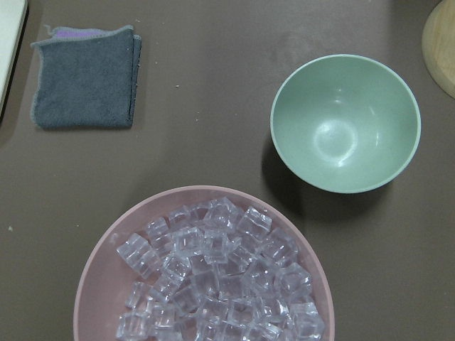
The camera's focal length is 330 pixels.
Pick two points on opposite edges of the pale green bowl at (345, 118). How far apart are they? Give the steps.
Actual size ≈ 13.4 cm
Edges: (271, 123), (420, 123)
Apparent size = 420 - 271 = 149 px
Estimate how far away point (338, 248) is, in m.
0.337
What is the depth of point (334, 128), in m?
0.357
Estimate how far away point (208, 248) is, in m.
0.295
